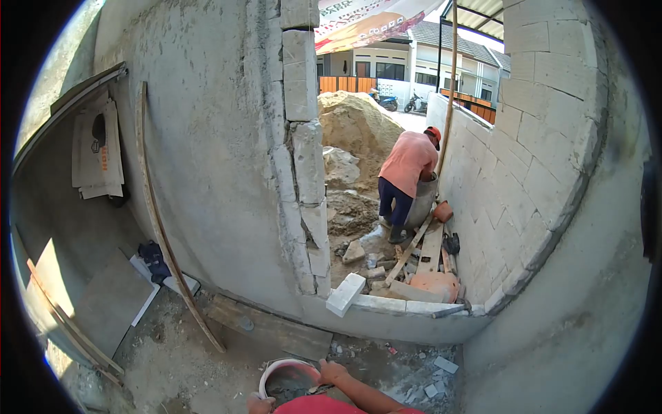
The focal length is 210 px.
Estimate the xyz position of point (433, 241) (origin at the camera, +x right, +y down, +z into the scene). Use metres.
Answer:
(0.967, 0.312, 1.893)

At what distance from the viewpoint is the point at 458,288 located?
1356mm

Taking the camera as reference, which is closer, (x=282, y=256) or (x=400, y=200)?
(x=282, y=256)

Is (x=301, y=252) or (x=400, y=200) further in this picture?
(x=400, y=200)

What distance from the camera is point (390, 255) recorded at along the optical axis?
206.6 cm

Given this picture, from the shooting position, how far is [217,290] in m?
1.463

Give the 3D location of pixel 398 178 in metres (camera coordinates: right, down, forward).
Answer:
(0.546, -0.265, 1.732)

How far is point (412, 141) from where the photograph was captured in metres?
1.632

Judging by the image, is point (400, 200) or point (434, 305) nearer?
point (434, 305)

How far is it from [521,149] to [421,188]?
1152 mm

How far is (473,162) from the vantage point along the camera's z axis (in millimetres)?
1566

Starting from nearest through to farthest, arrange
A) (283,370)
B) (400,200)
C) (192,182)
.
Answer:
(283,370)
(192,182)
(400,200)

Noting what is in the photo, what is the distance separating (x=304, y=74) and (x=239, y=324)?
159.1cm

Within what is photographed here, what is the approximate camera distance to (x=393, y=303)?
1.007 metres

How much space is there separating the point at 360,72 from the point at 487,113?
586.0 centimetres

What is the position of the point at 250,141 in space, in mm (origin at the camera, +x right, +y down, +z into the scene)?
(-266, -213, 612)

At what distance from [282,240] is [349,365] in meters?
1.084

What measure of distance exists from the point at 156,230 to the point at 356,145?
307.8 centimetres

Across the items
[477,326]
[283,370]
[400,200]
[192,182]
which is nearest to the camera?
[283,370]

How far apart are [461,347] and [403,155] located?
1.640 m

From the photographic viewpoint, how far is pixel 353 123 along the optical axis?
3.379 m

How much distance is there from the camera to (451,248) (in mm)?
1723

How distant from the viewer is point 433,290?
133.5 centimetres
